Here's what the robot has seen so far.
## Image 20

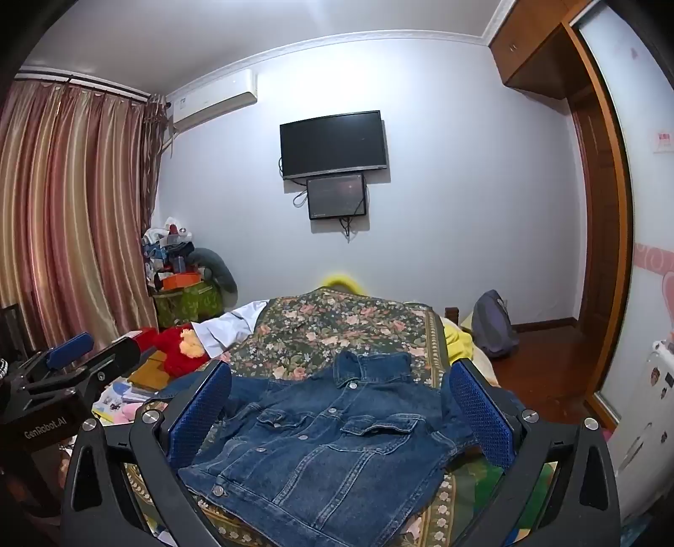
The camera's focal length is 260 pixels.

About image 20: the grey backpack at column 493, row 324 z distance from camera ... 1.53 m.
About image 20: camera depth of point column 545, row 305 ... 1.66 m.
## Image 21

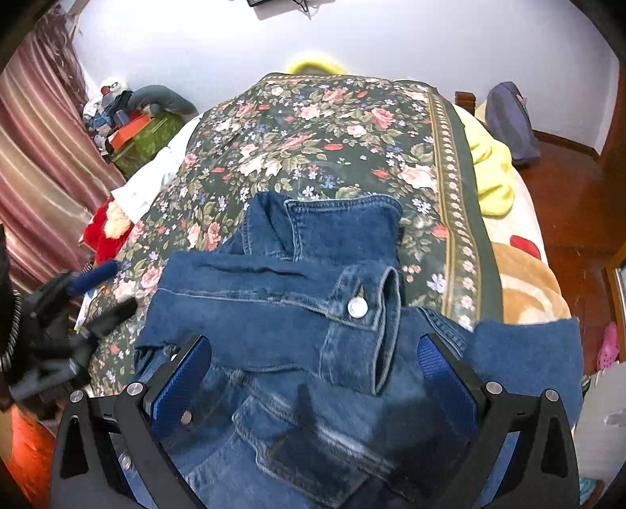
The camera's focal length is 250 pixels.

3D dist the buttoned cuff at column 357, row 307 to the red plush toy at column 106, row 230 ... 0.75 m.
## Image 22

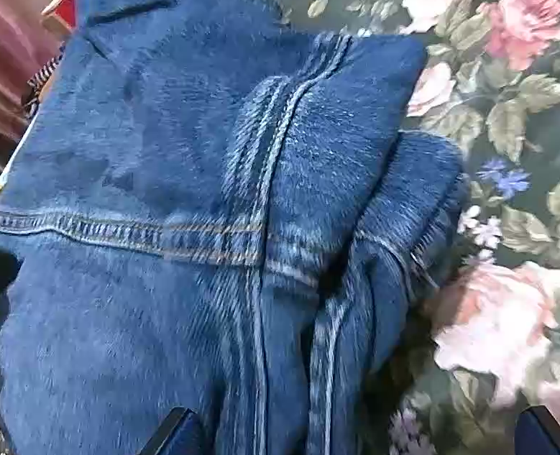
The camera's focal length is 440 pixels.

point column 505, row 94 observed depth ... 0.19 m.
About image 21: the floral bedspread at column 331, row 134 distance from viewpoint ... 0.38 m.
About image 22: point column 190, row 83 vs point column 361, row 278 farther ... Point column 190, row 83.
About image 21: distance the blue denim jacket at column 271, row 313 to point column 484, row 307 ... 0.22 m.
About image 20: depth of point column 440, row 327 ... 0.83 m.
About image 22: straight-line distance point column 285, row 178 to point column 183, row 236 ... 0.04 m.
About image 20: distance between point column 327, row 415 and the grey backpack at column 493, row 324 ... 1.50 m.
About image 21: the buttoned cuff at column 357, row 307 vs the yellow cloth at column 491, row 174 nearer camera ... The buttoned cuff.
